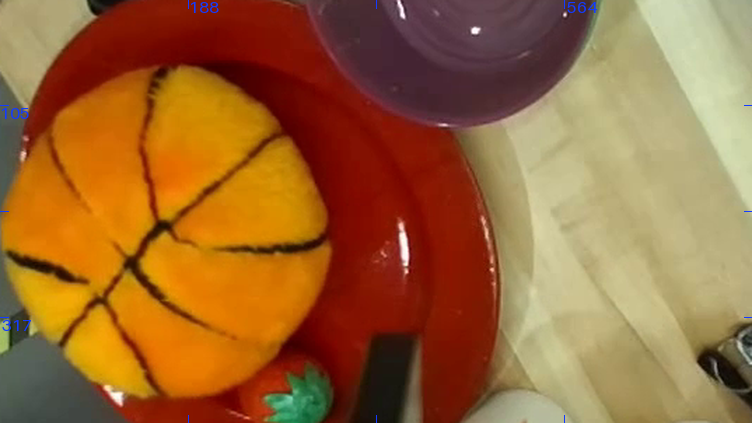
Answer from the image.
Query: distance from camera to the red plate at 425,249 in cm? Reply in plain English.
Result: 48.9cm from the camera.
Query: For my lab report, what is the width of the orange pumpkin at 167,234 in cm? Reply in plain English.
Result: I'd say 13.6cm.
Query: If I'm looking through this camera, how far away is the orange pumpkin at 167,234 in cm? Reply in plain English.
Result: About 41.5cm from the camera.
